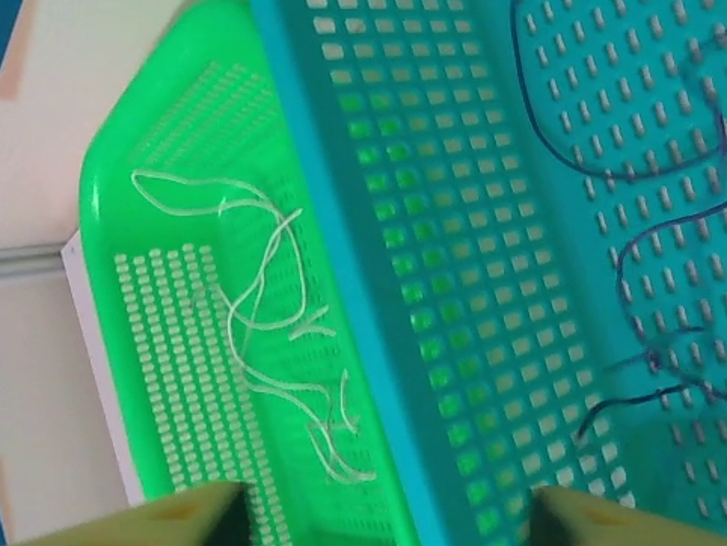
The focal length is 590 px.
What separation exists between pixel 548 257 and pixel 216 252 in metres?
0.273

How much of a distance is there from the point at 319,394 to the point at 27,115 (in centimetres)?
32.3

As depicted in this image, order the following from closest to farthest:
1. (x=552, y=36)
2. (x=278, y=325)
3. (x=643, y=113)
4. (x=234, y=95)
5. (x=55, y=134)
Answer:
(x=643, y=113)
(x=552, y=36)
(x=234, y=95)
(x=278, y=325)
(x=55, y=134)

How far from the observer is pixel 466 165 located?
24.1 cm

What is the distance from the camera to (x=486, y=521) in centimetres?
20.2

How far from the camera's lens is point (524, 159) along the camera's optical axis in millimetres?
255

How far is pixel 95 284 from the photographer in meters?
0.412

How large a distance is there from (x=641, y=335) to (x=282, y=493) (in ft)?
0.977

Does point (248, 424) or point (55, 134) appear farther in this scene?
point (55, 134)

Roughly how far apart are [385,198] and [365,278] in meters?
0.033

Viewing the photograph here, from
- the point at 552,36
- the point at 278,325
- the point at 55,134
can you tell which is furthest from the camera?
the point at 55,134

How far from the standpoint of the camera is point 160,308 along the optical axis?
0.424 metres

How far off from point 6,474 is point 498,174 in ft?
2.436

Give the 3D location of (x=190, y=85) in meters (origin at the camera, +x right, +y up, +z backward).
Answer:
(-0.087, 0.094, -0.305)

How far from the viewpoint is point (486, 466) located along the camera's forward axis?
208mm

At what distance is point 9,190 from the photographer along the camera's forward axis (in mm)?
605

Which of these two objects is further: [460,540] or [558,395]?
[558,395]

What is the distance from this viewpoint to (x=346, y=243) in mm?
207

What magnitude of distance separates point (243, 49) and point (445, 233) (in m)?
0.134

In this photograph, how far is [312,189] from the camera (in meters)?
0.214

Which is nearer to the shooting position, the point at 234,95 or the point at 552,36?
the point at 552,36

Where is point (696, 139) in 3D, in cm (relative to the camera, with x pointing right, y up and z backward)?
(11.9, 4.8, -20.9)

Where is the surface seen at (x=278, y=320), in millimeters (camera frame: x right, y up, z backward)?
(-59, -33, -414)
